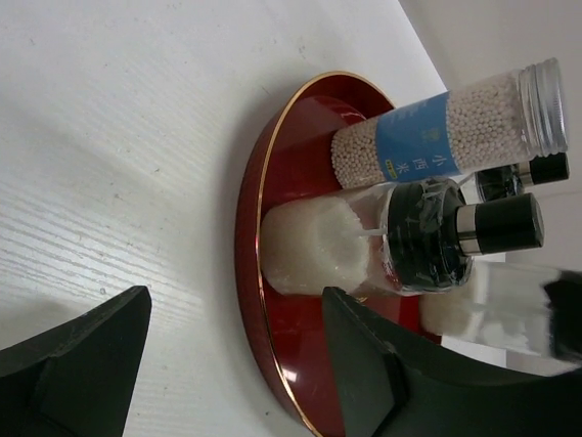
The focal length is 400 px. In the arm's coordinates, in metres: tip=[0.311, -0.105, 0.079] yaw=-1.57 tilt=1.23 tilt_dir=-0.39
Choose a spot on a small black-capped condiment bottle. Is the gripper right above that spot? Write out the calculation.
Small black-capped condiment bottle: at (505, 181)
Going straight down, the gripper lands at: (136, 302)
Gap right in the image ≈ 0.259 m
Gap up in the image ≈ 0.100 m
Image right, in the arm's axes = (cos(yaw), sin(yaw)) = (cos(-1.57), sin(-1.57)) = (0.001, -1.000)
Image up, in the arm's axes = (-sin(yaw), cos(yaw)) = (1.000, 0.001)
Move = gap right × image right + gap up × image up = 0.259 × (0.001, -1.000) + 0.100 × (1.000, 0.001) = (0.100, -0.259) m
Goal = tip + move = (0.311, -0.105) + (0.100, -0.259) = (0.411, -0.364) m
Distance to move = √(0.100² + (-0.259)²) = 0.278 m
Lined up (within 0.02 m)? 0.278 ≥ 0.02, so no
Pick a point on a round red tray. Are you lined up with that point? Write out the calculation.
Round red tray: at (289, 166)
Going straight down, the gripper lands at: (136, 302)
Gap right in the image ≈ 0.111 m
Gap up in the image ≈ 0.099 m
Image right, in the arm's axes = (cos(yaw), sin(yaw)) = (cos(-1.57), sin(-1.57)) = (0.001, -1.000)
Image up, in the arm's axes = (-sin(yaw), cos(yaw)) = (1.000, 0.001)
Move = gap right × image right + gap up × image up = 0.111 × (0.001, -1.000) + 0.099 × (1.000, 0.001) = (0.099, -0.111) m
Goal = tip + move = (0.311, -0.105) + (0.099, -0.111) = (0.410, -0.216) m
Distance to move = √(0.099² + (-0.111)²) = 0.149 m
Lined up (within 0.02 m)? 0.149 ≥ 0.02, so no
